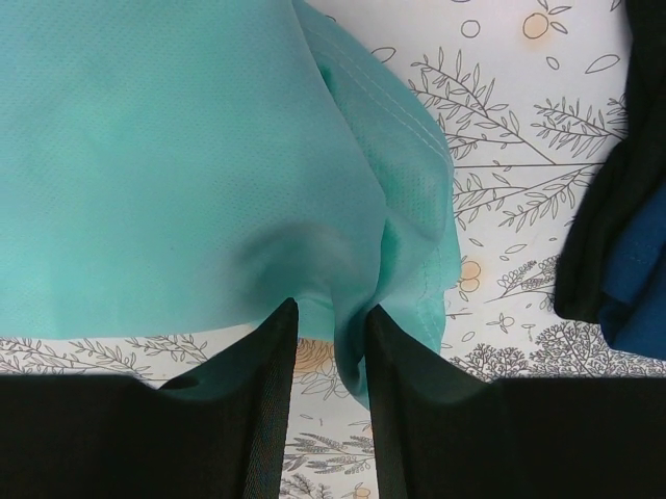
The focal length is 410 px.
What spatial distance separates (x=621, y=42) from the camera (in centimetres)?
14.2

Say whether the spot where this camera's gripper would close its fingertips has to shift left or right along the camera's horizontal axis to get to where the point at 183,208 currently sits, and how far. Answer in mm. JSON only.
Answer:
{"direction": "left", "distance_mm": 55}

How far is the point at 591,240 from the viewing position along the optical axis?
0.546ft

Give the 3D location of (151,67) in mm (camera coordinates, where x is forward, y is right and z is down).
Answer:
(129, -58, -60)

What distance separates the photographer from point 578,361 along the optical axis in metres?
0.21

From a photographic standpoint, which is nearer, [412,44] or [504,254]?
[412,44]

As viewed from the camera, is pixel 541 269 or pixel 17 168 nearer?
pixel 17 168

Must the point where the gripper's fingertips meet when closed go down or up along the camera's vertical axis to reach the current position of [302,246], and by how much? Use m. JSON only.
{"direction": "up", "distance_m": 0.022}

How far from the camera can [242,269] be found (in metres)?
0.17

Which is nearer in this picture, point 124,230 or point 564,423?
point 564,423

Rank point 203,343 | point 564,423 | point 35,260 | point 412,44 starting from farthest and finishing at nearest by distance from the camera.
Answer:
point 203,343, point 35,260, point 412,44, point 564,423

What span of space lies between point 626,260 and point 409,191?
95mm

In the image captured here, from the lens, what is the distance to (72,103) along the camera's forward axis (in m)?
0.14

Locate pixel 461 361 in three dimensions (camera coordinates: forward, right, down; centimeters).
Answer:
(20.8, 6.5, 5.5)

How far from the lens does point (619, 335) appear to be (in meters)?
0.17

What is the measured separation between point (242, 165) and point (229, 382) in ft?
0.28

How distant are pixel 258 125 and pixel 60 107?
0.222 ft

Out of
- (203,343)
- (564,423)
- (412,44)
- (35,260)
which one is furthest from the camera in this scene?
(203,343)

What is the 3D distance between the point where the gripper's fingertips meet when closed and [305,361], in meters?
0.07

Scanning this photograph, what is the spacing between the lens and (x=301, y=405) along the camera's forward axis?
221 mm

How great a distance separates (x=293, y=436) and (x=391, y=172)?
0.549 ft

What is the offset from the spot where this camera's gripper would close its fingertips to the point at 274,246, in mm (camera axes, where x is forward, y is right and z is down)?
(8, -21, -22)

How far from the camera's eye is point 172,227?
0.517ft

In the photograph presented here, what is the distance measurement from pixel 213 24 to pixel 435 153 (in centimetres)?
8.1

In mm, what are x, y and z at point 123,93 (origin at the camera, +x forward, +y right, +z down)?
(133, -69, -53)

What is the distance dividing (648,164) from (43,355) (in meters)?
0.28

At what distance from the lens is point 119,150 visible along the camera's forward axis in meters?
0.14
